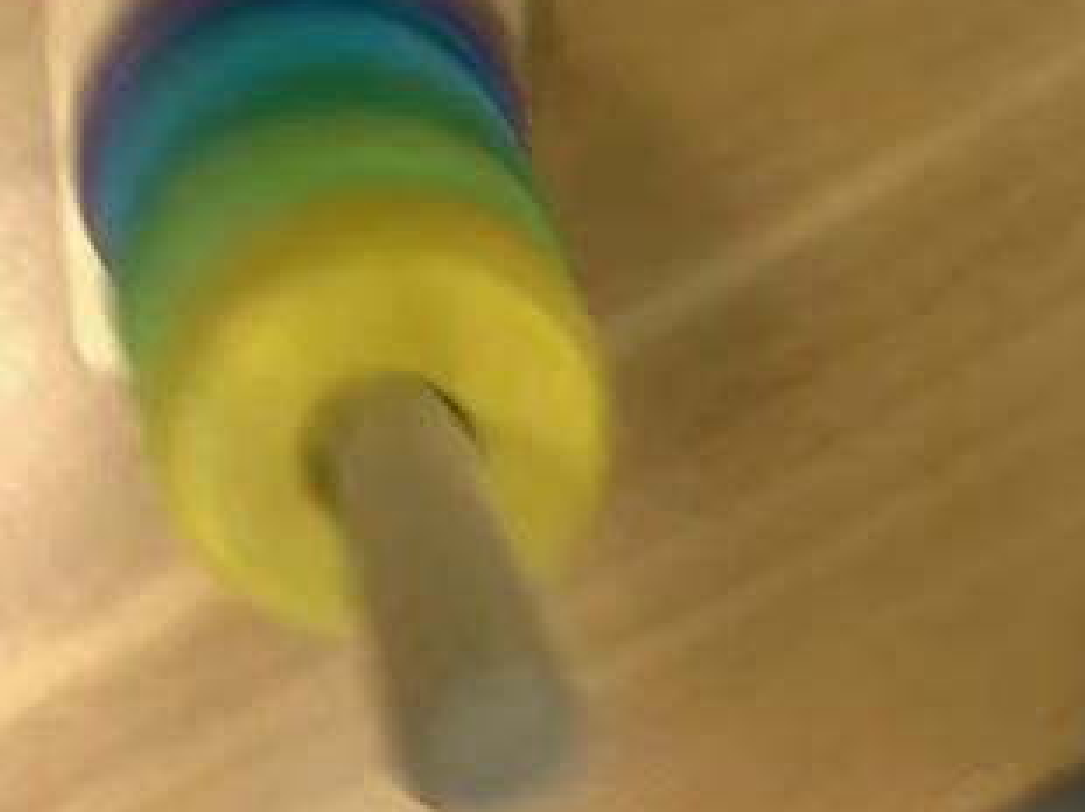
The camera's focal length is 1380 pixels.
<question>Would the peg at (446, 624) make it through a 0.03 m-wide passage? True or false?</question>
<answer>true</answer>
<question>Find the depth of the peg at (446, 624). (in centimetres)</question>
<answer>10</answer>
